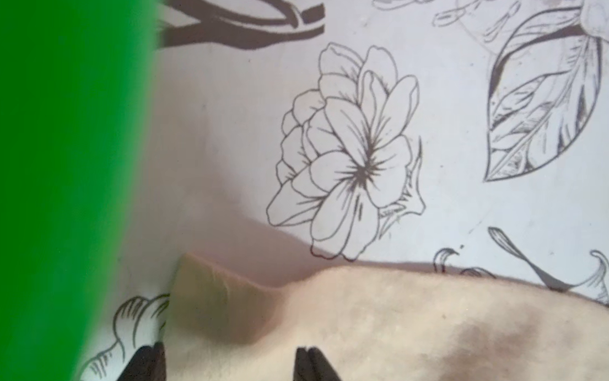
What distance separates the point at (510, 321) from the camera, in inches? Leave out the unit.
6

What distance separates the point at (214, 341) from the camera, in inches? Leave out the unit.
4

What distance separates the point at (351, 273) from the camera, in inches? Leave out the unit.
5

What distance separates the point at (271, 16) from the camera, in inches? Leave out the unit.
4

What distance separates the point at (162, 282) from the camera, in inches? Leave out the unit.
4

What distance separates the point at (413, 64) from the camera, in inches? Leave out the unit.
5

